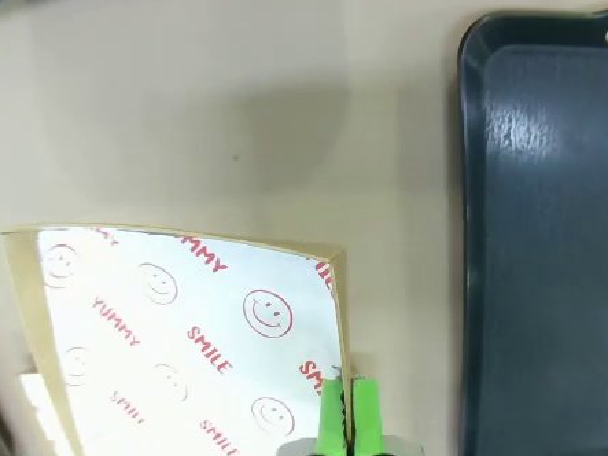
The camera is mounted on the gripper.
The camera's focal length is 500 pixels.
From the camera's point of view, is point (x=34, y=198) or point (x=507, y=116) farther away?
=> Point (x=34, y=198).
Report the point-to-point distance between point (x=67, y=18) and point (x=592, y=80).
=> 36.1 cm.
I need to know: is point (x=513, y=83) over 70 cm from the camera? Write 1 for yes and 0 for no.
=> 0
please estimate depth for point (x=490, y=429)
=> 36.6 cm.
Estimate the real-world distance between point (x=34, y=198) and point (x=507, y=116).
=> 35.5 cm.
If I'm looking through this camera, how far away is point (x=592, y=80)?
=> 27.4 cm.
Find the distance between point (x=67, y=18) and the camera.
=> 31.4 cm.
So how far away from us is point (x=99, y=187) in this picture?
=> 35.3 cm.
